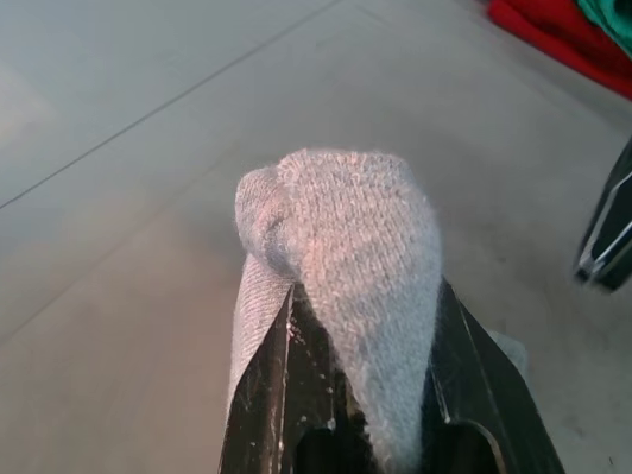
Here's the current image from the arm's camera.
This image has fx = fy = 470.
### Tell me the distance from the viewpoint to the spot at (610, 282). Report lengths in millimeters. Roughly is fine.
102 millimetres

### Estimate depth: the spot at (355, 35). Report lengths in millimeters. Roughly is fine.
277 millimetres

### The spot at (506, 314) or the spot at (374, 70), farther from camera?
the spot at (374, 70)

### The spot at (170, 233) is it farther from camera than the spot at (422, 214)? Yes or no?
yes

### What distance separates the spot at (615, 457) from the camera, in millimeters? Roughly is fine.
159 millimetres

